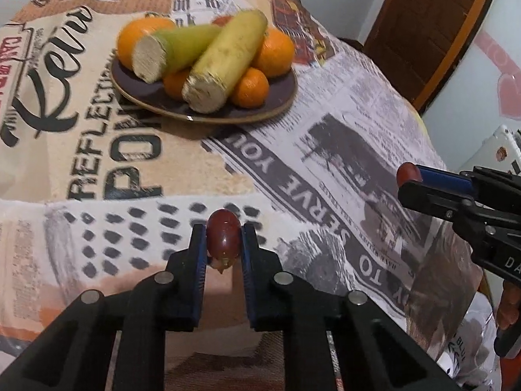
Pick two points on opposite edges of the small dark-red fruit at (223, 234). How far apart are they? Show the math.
Actual span ≈ 3.2 cm
Opposite edges: (223, 208), (223, 269)
Span in the image = 269 − 208 = 61 px
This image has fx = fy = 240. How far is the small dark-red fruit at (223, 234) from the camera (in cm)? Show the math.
Depth = focal length × actual span ÷ span in the image = 240 × 3.2 ÷ 61 = 12.6 cm
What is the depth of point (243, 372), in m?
0.091
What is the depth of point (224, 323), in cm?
11.0
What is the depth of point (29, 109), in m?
0.176
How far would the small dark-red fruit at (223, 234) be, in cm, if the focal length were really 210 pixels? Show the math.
Depth = focal length × actual span ÷ span in the image = 210 × 3.2 ÷ 61 = 11.0 cm
